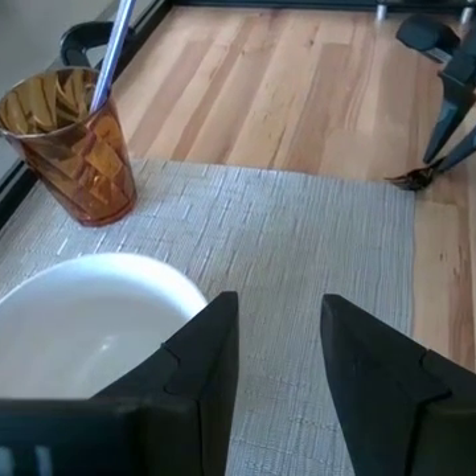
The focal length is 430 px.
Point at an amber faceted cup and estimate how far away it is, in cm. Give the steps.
Position in the image: (69, 144)
Edges: (37, 174), (117, 115)
Span in the image = √((117 − 37)² + (174 − 115)²) = 99 px
Actual span ≈ 7.8 cm
Distance = focal length × actual span ÷ span in the image = 430 × 7.8 ÷ 99 = 33.9 cm
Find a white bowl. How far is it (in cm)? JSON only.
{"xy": [87, 317], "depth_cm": 29.3}
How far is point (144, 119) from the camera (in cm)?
49.4
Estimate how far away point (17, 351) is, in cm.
26.4
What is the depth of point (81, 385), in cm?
30.2
